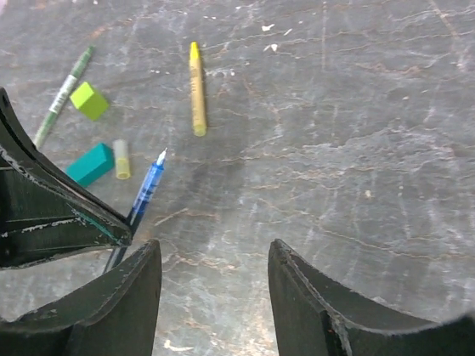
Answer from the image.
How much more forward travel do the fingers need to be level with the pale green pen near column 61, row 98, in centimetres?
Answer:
Looks like 28.3 centimetres.
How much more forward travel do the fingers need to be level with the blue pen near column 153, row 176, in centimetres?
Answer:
Looks like 8.2 centimetres.
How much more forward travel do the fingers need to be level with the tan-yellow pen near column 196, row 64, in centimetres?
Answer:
Looks like 23.7 centimetres.
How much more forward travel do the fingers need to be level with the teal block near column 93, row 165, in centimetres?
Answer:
Looks like 17.3 centimetres.
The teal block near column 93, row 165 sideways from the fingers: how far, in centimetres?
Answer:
About 11.9 centimetres to the left.
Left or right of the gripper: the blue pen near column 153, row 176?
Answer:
I'm going with left.
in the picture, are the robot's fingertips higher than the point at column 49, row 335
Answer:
Yes.
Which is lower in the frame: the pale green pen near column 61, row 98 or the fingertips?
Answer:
The fingertips are lower in the frame.
